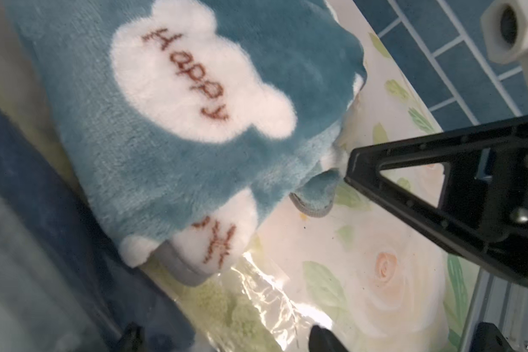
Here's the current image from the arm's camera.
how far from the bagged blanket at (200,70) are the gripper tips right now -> 9.2 cm
